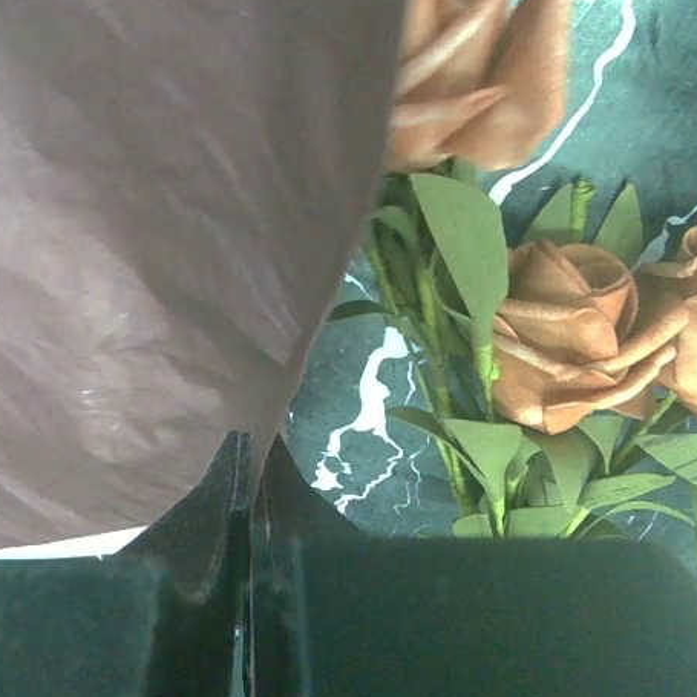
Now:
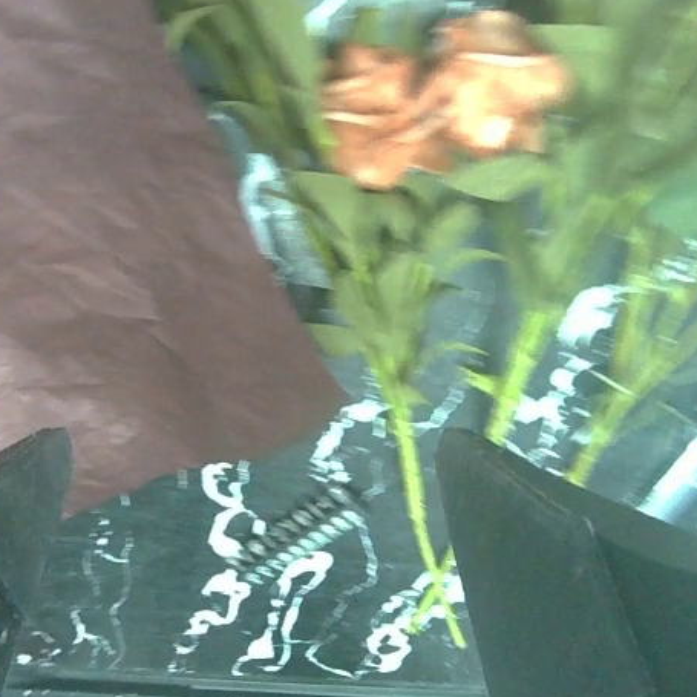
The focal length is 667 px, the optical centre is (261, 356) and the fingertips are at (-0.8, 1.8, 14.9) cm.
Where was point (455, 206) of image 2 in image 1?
[640, 466]
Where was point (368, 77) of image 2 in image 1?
[565, 309]
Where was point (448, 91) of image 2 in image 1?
[678, 337]
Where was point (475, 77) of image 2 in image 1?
out of view
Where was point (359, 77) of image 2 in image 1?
[552, 305]
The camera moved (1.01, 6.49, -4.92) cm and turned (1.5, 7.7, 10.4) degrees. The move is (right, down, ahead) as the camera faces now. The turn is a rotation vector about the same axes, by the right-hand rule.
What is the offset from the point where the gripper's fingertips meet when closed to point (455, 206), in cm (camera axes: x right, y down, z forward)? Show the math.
Same point in image 1: (640, 466)
Lens distortion: small
With the camera's turn undone = (640, 466) rotated by (-1.5, -7.7, -10.4) degrees = (545, 418)
Parallax in y = 418 - 206 = 212 px
Pixels from centre = 418 - 356 = 62 px
Depth = (focal length * move down - pixels from centre * move ahead) / parallax = (667 * 6.49 - 62 * (-4.92)) / 212 = (4328.83 - (-305.04)) / 212 = 4633.87 / 212 = 21.9 cm
Right of the camera = (x - centre x) * depth / focal length = (455 - 261) * 21.9 / 667 = 6.4 cm
Down from the camera = (y - centre y) * depth / focal length = (206 - 356) * 21.9 / 667 = -4.9 cm
Offset = (right, down, depth) - fingertips = (6.4, -4.9, 21.9) - (-0.8, 1.8, 14.9) = (7.2, -6.7, 7.0) cm
Would the fingertips close on that exact spot? no
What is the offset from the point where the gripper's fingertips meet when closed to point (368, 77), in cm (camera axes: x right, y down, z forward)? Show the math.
Same point in image 1: (565, 309)
Lens distortion: small
With the camera's turn undone = (565, 309) rotated by (-1.5, -7.7, -10.4) degrees = (451, 285)
Parallax in y = 285 - 77 = 208 px
Pixels from centre = 285 - 356 = -71 px
Depth = (focal length * move down - pixels from centre * move ahead) / parallax = (667 * 6.49 - (-71) * (-4.92)) / 208 = (4328.83 - 349.32) / 208 = 3979.51 / 208 = 19.1 cm
Right of the camera = (x - centre x) * depth / focal length = (368 - 261) * 19.1 / 667 = 3.1 cm
Down from the camera = (y - centre y) * depth / focal length = (77 - 356) * 19.1 / 667 = -8.0 cm
Offset = (right, down, depth) - fingertips = (3.1, -8.0, 19.1) - (-0.8, 1.8, 14.9) = (3.9, -9.8, 4.2) cm
Would the fingertips close on that exact spot? no
